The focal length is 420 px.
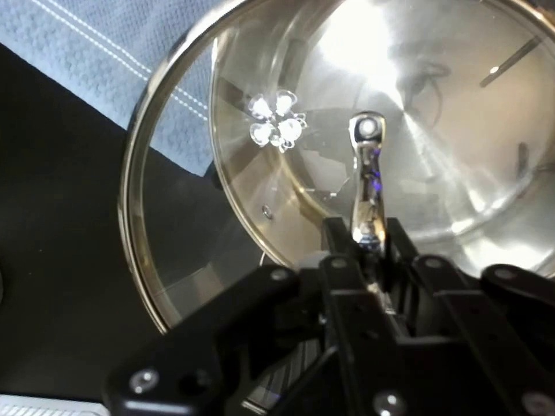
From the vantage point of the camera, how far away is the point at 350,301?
0.101 meters

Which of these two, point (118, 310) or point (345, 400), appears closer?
point (345, 400)

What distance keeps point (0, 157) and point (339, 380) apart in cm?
51.6

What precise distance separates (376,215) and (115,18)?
13.49 inches

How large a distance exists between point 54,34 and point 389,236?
39.9 centimetres

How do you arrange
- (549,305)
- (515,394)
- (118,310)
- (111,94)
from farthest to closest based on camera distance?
(118,310) → (111,94) → (549,305) → (515,394)

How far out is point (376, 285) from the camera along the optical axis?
15.3 centimetres

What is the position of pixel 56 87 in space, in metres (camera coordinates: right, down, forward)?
(-0.220, -0.120, 0.429)

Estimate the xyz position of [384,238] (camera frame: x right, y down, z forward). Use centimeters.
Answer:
(3.9, 1.1, 15.2)

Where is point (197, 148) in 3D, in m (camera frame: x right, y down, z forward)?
(-0.076, -0.056, 0.404)

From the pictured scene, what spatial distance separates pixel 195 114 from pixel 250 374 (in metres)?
0.320

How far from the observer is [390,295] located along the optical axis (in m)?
0.147

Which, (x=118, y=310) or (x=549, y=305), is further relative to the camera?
(x=118, y=310)

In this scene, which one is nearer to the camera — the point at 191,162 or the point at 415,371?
the point at 415,371

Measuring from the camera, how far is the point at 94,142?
0.436 m

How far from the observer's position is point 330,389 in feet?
0.271

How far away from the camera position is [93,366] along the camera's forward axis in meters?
0.543

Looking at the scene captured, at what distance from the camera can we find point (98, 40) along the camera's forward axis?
39.6cm

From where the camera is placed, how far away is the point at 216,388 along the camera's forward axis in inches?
3.40

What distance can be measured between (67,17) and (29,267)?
0.297 metres

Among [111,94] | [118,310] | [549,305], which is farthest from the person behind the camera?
[118,310]

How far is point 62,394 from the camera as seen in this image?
1.901 feet
